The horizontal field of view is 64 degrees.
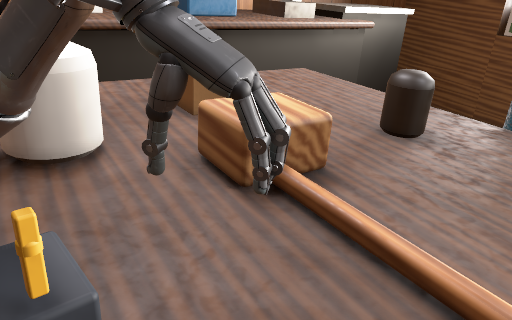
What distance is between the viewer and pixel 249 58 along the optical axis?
101.27 inches

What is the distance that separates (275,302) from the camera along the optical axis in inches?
17.98

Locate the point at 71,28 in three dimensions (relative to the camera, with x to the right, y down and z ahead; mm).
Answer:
(-187, -133, 414)

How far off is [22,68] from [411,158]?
2.440 feet

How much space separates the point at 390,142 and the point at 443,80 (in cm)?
381.9

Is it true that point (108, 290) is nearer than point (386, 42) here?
Yes

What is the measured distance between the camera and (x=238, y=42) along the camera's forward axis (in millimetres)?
2487

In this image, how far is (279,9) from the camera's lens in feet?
9.23

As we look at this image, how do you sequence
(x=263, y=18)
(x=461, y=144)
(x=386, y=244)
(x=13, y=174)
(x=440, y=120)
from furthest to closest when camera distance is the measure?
(x=263, y=18), (x=440, y=120), (x=461, y=144), (x=13, y=174), (x=386, y=244)

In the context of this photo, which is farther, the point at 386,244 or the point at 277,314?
the point at 386,244

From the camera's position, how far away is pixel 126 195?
656 millimetres

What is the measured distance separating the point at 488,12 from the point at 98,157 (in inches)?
163.74

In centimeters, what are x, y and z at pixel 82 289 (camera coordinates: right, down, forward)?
(-16.7, 12.5, 39.3)

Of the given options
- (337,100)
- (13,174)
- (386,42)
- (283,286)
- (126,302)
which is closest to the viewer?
(126,302)

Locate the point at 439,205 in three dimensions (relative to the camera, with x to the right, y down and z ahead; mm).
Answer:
(312, 77, 692)

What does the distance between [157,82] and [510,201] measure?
2.162 ft

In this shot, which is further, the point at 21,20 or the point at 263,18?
the point at 263,18

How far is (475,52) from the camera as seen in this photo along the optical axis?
3.98m

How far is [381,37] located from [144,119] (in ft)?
9.17

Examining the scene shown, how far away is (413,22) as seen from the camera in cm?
448.4

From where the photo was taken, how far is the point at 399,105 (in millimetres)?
971

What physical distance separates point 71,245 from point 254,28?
215.3cm

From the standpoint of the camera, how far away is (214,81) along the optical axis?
0.37 meters
